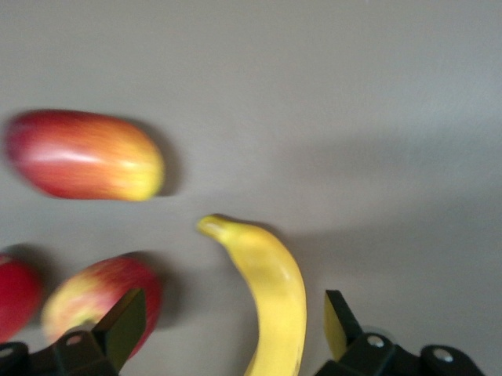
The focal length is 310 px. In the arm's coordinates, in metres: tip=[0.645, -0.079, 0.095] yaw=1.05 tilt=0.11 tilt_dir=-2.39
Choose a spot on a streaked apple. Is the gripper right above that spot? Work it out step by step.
Streaked apple: at (21, 289)
Going straight down, the gripper lands at: (247, 273)
Gap right in the image ≈ -0.180 m
Gap up in the image ≈ -0.016 m
Image right, in the arm's axes = (cos(yaw), sin(yaw)) = (cos(1.05), sin(1.05)) = (0.498, 0.867)
Image up, in the arm's axes = (-sin(yaw), cos(yaw)) = (-0.867, 0.498)
Move = gap right · image right + gap up · image up = -0.180 · (0.498, 0.867) + (-0.016) · (-0.867, 0.498) = (-0.076, -0.164) m
New position = tip + move = (0.645, -0.079) + (-0.076, -0.164) = (0.569, -0.243) m
Distance to move = √((-0.076)² + (-0.164)²) = 0.181 m
Lined up (within 0.02 m)? 0.181 ≥ 0.02, so no
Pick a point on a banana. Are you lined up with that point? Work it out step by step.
Banana: at (269, 269)
Going straight down, the gripper lands at: (247, 273)
Gap right in the image ≈ 0.016 m
Gap up in the image ≈ 0.004 m
Image right, in the arm's axes = (cos(yaw), sin(yaw)) = (cos(1.05), sin(1.05)) = (0.498, 0.867)
Image up, in the arm's axes = (-sin(yaw), cos(yaw)) = (-0.867, 0.498)
Move = gap right · image right + gap up · image up = 0.016 · (0.498, 0.867) + 0.004 · (-0.867, 0.498) = (0.004, 0.016) m
New position = tip + move = (0.645, -0.079) + (0.004, 0.016) = (0.649, -0.063) m
Distance to move = √(0.004² + 0.016²) = 0.016 m
Lined up (within 0.02 m)? 0.016 < 0.02, so yes
